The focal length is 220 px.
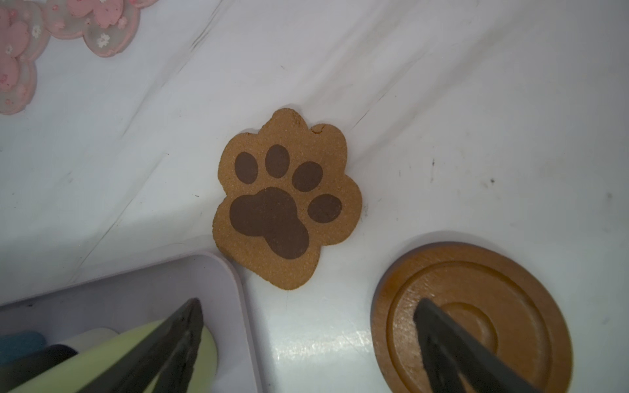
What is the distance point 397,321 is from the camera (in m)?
0.14

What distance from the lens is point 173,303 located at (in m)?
0.18

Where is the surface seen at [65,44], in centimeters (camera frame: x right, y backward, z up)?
(-25.5, -23.2, 14.0)

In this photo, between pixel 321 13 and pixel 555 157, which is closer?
pixel 555 157

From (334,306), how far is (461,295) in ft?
0.27

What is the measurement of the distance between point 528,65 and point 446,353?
0.18m

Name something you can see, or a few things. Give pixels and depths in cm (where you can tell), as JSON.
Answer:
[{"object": "wooden disc", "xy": [477, 306], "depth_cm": 13.7}, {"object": "light green mug", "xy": [85, 354]}, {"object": "tray", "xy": [218, 272], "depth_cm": 17.3}, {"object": "paw coaster", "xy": [286, 204], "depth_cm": 16.8}]

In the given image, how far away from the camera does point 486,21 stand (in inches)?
6.01

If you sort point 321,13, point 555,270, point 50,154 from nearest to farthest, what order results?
1. point 555,270
2. point 321,13
3. point 50,154

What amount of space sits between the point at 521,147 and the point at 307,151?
142 mm

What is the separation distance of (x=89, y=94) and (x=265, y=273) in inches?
9.64

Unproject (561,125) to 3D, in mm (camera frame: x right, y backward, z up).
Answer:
(164, -141, 36)

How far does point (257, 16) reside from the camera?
187 mm

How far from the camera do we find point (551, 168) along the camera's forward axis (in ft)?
0.46

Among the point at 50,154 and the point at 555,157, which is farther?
the point at 50,154

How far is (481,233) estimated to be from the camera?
0.15 metres

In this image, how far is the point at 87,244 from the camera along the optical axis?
210 millimetres

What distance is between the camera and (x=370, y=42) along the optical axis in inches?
6.62
